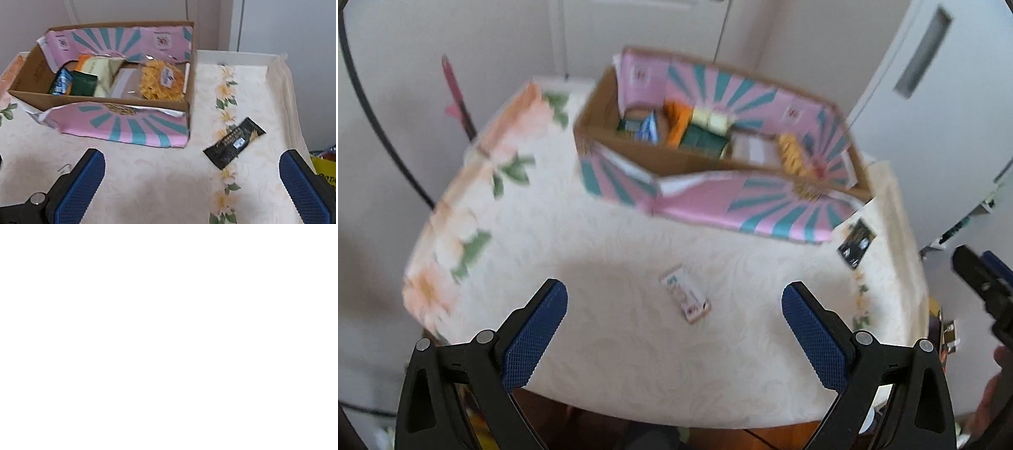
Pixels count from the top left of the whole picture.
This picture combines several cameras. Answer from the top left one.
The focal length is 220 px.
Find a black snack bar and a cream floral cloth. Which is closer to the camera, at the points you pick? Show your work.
Black snack bar: pixel (234, 142), depth ~ 31.7 cm
Cream floral cloth: pixel (176, 215), depth ~ 25.5 cm
Depths: 25.5 < 31.7
Closer: cream floral cloth
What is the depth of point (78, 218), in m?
0.073
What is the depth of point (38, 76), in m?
0.356
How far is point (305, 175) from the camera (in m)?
0.081
